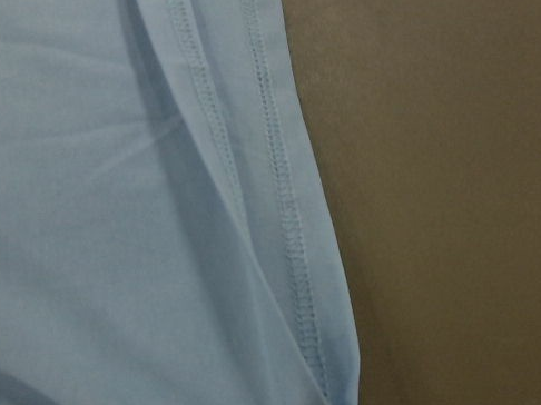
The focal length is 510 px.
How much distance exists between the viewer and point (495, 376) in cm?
18.5

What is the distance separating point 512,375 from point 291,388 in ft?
0.278

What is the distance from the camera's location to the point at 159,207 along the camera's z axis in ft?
0.616

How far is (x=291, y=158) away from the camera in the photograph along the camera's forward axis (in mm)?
202

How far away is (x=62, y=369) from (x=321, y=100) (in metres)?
0.139

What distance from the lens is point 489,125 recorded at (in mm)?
225

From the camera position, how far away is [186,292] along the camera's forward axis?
0.586 ft

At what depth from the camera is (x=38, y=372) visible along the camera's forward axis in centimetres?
16.3

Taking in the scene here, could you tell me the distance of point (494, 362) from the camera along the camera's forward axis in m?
0.187

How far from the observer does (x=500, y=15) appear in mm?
249

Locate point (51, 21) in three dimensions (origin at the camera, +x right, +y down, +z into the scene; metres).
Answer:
(-0.086, -0.072, 0.208)

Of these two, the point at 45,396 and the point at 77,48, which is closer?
the point at 45,396

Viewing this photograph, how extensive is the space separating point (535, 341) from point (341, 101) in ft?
0.399

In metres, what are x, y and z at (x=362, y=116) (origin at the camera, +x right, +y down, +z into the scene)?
(0.039, -0.036, 0.215)

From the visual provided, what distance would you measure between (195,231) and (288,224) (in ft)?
0.113

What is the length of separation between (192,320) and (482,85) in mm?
165

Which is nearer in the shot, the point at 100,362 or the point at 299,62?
the point at 100,362

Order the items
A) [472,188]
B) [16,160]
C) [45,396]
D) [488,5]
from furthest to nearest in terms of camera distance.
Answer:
[488,5], [472,188], [16,160], [45,396]

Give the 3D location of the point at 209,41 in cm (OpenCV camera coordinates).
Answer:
(-2.5, -6.7, 21.6)

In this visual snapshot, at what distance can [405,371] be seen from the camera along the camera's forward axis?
18.1 cm

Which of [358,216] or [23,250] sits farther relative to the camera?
[358,216]

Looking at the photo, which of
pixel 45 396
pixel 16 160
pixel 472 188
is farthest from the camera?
pixel 472 188

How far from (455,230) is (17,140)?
0.169 metres
